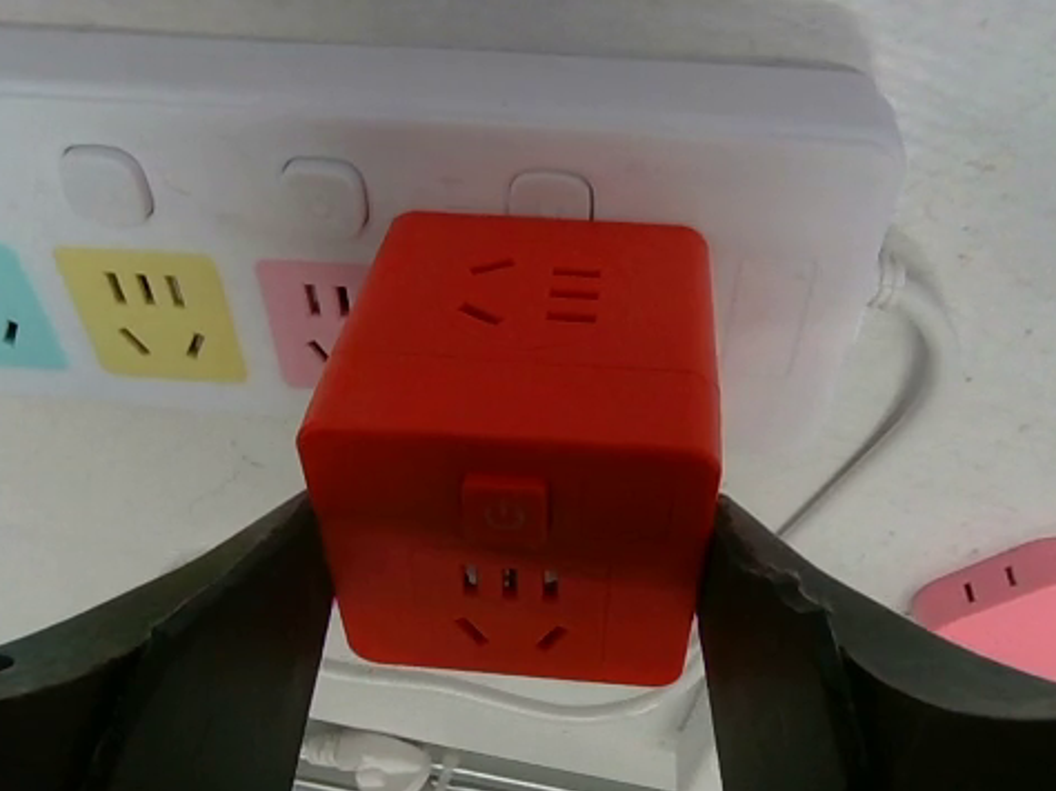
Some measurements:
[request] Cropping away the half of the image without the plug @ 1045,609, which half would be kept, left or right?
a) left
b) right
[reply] b
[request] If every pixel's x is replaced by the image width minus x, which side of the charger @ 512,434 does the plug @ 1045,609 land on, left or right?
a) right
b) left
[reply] b
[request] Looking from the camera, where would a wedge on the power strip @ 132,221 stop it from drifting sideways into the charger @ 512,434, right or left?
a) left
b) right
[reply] b
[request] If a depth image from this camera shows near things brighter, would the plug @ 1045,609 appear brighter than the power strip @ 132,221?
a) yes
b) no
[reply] b
